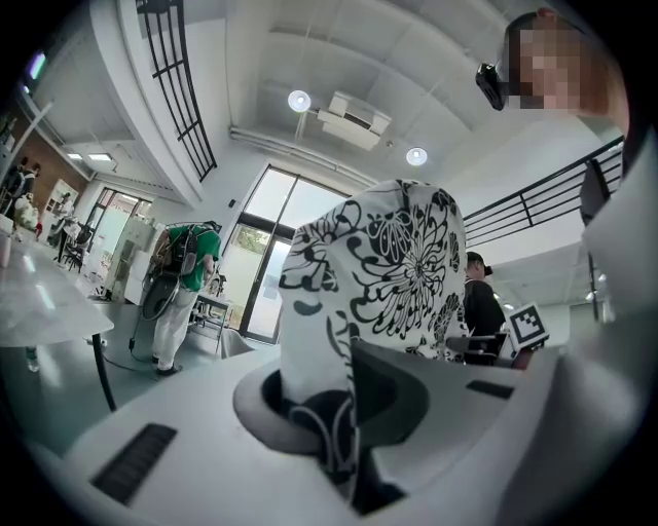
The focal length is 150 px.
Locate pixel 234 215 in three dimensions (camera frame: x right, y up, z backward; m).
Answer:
(-2.050, 1.072, -3.074)

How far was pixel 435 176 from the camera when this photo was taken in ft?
12.648

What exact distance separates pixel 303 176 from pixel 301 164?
334 millimetres

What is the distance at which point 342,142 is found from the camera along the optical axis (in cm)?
399.3

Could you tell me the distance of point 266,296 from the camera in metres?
3.216

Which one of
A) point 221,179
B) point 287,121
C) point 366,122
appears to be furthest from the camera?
point 287,121

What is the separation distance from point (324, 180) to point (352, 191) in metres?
0.861

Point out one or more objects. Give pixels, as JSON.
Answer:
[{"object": "cloth", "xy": [339, 309]}]

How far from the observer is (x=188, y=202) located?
254.4 cm

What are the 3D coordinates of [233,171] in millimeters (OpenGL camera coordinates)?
(-2344, 2321, -3220)

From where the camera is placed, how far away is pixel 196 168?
253.5cm

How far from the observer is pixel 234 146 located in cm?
333.7

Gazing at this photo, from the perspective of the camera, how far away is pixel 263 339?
2.992 meters

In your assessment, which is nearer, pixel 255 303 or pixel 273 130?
pixel 255 303

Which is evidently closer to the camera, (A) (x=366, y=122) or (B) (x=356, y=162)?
(A) (x=366, y=122)

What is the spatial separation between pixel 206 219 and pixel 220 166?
151.8cm

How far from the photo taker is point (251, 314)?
3.021 meters

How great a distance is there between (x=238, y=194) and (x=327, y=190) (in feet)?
7.950
